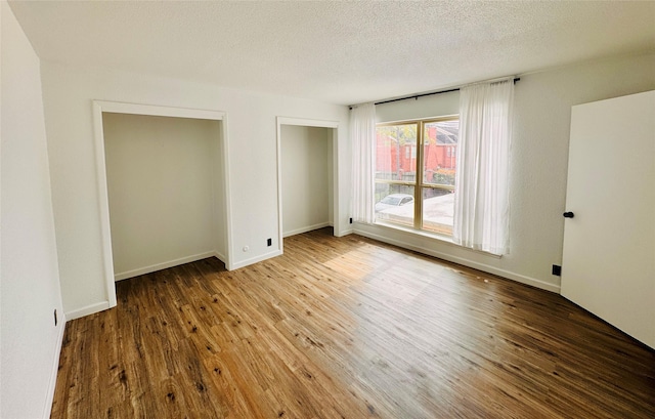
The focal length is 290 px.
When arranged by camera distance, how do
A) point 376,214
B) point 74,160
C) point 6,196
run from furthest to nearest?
point 376,214 → point 74,160 → point 6,196

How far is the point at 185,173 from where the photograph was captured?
165 inches

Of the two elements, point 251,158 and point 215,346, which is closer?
point 215,346

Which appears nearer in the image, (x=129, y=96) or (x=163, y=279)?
(x=129, y=96)

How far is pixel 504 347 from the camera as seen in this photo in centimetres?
239

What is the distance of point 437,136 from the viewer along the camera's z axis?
433cm

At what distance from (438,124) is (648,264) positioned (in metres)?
2.74

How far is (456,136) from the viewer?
4.09 meters

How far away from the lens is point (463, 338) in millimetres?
2521

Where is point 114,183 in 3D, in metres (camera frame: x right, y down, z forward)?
(-2.67, -0.32, 3.65)

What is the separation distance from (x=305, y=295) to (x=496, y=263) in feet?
8.22

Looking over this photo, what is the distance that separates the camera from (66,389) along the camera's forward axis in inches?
79.0

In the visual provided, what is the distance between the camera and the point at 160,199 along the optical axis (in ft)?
13.2

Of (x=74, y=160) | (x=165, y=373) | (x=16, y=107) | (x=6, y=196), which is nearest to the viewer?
(x=6, y=196)

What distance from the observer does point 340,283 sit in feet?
11.9

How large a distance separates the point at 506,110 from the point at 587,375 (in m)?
2.71

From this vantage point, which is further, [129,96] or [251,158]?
[251,158]

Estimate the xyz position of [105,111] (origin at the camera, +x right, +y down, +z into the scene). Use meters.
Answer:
(-2.21, -0.98, 2.90)

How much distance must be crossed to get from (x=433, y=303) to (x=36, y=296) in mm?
3269

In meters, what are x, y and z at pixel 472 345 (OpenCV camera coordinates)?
(1.20, 1.13, 2.42)

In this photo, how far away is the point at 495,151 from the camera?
11.6 ft

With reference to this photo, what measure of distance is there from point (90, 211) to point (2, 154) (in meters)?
1.67

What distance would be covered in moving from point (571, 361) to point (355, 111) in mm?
4406
